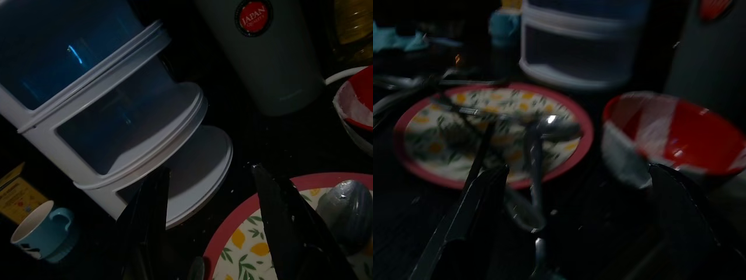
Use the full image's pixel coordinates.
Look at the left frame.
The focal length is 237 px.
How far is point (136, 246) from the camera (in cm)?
6.3
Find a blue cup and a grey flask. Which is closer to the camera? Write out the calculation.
Blue cup: at (41, 233), depth: about 38.1 cm
Grey flask: at (274, 59), depth: about 33.1 cm
Compare the depths: 33.1 < 38.1
Closer: grey flask
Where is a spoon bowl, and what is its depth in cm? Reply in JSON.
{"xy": [344, 207], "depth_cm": 18.8}
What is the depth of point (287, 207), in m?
0.07
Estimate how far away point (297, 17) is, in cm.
31.6
